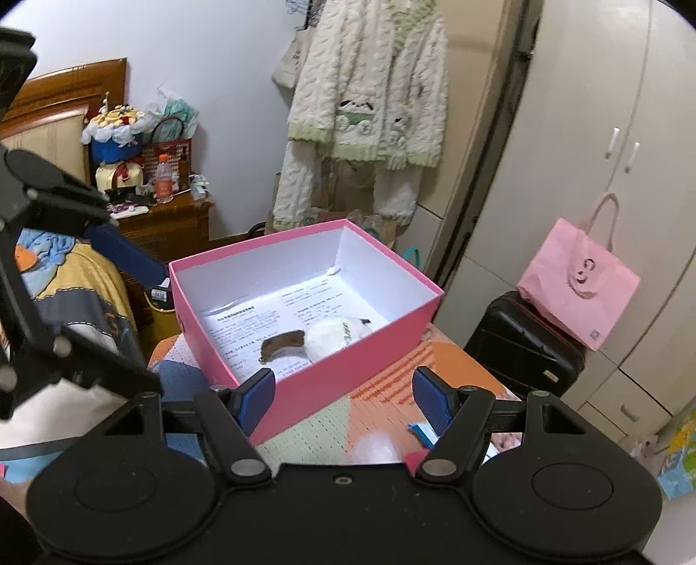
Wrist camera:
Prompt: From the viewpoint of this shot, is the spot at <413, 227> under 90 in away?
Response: Yes.

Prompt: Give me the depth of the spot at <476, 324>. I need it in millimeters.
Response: 1147 mm.

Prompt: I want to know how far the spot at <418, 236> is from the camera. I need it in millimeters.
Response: 1350 mm.

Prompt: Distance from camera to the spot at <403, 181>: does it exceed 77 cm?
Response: Yes.

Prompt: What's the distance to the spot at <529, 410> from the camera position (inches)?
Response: 3.0 in.

